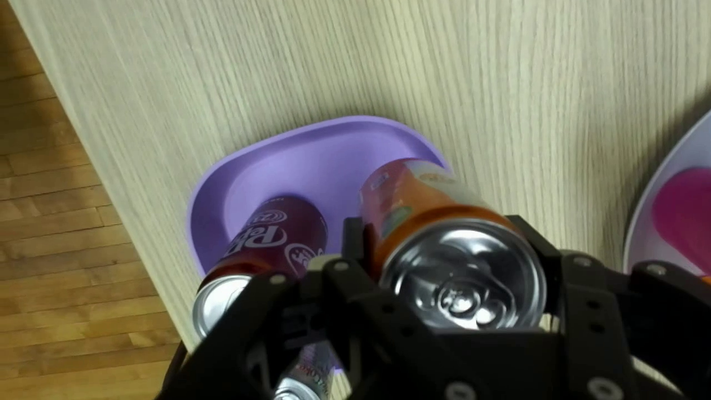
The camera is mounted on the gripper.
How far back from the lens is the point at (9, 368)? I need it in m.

1.388

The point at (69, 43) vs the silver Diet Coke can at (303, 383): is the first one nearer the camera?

no

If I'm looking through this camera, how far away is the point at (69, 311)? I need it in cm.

128.2

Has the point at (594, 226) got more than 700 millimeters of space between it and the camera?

no

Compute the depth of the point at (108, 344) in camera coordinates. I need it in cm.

132.5

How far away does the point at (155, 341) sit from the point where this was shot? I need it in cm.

131.3

